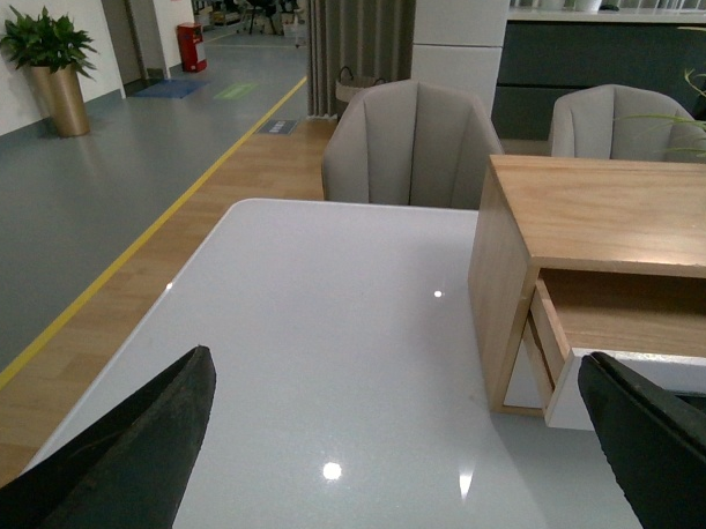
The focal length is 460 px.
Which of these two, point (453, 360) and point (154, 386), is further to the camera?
point (453, 360)

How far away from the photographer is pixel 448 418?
0.51m

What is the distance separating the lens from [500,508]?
42.4cm

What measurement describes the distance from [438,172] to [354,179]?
0.655ft

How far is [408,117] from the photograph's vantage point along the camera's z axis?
41.37 inches

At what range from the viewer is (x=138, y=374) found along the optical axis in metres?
0.57

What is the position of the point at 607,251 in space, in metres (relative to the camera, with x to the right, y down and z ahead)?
(0.223, -0.012, 0.402)

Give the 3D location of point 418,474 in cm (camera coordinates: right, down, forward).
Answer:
(6.5, 20.8, 45.4)

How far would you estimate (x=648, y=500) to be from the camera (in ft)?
0.27

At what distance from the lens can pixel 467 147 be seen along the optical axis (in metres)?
1.03

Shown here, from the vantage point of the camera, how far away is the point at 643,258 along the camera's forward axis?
393mm

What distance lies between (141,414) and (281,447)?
44.1 cm

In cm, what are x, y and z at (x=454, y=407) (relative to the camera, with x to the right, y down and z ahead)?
(11.6, 16.3, 52.4)

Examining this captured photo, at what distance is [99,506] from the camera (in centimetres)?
6.3

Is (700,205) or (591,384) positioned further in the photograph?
(700,205)

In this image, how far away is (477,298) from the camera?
0.63 m

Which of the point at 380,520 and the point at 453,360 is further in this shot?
the point at 453,360

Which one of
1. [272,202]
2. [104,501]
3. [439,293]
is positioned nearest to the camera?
[104,501]

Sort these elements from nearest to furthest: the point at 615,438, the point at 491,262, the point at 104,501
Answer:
the point at 104,501 < the point at 615,438 < the point at 491,262

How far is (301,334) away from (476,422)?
0.26 metres

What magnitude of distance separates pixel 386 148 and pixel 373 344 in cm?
58.9

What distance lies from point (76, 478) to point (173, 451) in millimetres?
21

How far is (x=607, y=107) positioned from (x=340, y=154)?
746 mm
